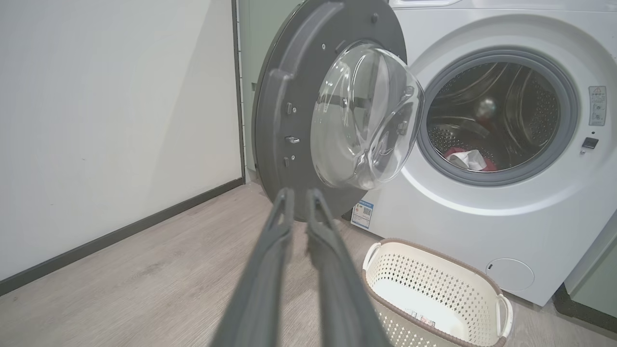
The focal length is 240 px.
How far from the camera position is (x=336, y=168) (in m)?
0.450

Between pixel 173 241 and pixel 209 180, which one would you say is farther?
pixel 209 180

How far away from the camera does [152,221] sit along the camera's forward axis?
0.934 meters

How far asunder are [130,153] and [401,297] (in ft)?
3.228

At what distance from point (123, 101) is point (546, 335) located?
138.8cm

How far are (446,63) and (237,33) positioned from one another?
2.555 ft

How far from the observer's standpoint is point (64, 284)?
675mm

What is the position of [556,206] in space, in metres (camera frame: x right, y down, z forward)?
(0.584, 0.094, 0.527)

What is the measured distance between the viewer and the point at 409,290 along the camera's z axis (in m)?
0.676

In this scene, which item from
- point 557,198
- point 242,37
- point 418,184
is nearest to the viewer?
point 557,198

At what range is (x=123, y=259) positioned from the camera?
0.771 m

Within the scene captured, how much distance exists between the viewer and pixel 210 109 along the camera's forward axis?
98.5 centimetres

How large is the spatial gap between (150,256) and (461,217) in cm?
99.5

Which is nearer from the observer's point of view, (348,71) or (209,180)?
(348,71)

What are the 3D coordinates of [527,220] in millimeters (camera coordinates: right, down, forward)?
(553, 134, 573)

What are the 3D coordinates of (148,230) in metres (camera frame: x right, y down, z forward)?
(-0.613, 0.247, 0.901)

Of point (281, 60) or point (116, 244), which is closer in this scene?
point (281, 60)

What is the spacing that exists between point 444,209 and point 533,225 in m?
0.206

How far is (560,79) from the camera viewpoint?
1.514ft

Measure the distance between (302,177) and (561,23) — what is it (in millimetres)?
590

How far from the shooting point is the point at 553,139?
504 millimetres

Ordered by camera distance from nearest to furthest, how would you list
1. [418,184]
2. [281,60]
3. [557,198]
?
1. [281,60]
2. [557,198]
3. [418,184]

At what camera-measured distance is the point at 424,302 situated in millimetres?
646
